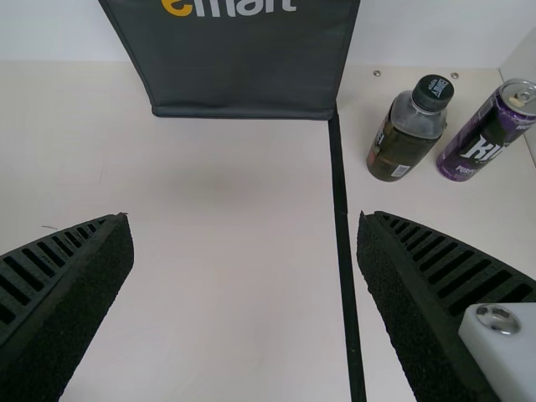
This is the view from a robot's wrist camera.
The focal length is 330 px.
Let's figure out how wide the bottle is. Tell me briefly. Answer: Width-wise, the bottle comes in at 66mm.
How much distance lies between the black strip near (342, 217) and the bottle near (406, 131), point to point? Tell me briefly. Answer: Straight-line distance, the black strip to the bottle: 146mm.
